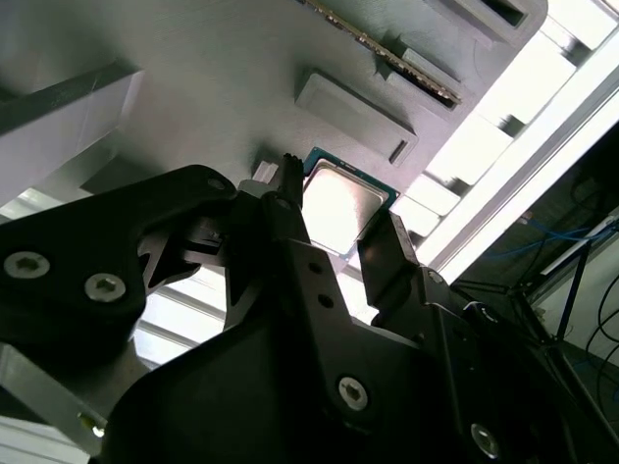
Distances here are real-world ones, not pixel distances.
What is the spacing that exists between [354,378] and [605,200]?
1.338 metres

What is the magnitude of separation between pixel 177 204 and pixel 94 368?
43 millimetres

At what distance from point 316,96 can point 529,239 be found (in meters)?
1.279

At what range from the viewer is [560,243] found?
1.196 m

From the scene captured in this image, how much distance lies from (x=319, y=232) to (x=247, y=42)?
0.090m

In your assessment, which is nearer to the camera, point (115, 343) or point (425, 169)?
point (115, 343)

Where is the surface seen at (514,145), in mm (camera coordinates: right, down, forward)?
(107, -45, 201)

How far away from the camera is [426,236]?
0.767 feet

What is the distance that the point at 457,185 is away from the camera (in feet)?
0.707

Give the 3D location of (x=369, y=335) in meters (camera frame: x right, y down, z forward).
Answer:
(0.013, 0.023, 0.087)

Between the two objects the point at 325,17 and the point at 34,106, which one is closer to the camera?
the point at 34,106

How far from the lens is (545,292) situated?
1.191 metres

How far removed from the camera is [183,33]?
0.169 meters

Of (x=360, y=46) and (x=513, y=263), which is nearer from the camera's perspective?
(x=360, y=46)

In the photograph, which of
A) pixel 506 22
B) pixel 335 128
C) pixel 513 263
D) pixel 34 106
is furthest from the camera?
pixel 513 263

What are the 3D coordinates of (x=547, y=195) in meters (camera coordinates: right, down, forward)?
(0.713, -0.109, 1.152)

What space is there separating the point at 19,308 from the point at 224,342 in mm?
33

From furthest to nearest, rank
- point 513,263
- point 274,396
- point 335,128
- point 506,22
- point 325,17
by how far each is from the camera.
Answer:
point 513,263 > point 335,128 > point 325,17 > point 506,22 > point 274,396

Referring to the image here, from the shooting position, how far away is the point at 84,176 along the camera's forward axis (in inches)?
8.26

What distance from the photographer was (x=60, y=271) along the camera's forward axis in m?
0.067

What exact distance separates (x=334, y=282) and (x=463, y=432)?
0.039 m

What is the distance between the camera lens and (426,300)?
10.9cm

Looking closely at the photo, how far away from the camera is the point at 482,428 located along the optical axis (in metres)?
0.070
